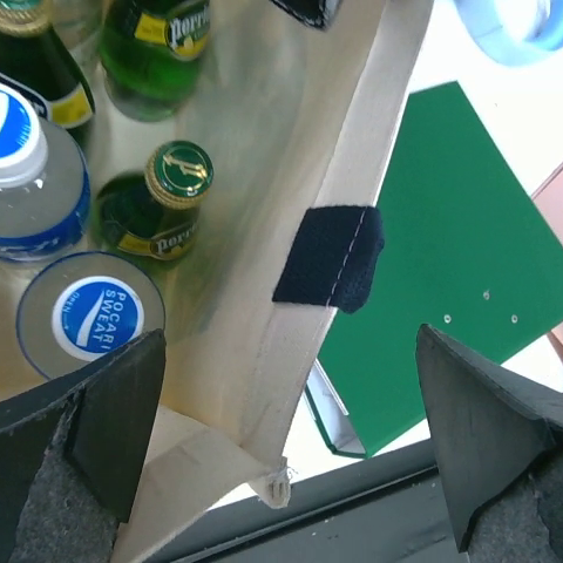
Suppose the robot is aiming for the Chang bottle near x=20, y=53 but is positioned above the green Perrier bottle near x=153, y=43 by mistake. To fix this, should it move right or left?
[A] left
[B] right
A

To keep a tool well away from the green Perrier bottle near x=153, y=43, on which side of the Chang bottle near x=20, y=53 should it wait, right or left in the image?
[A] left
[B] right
A

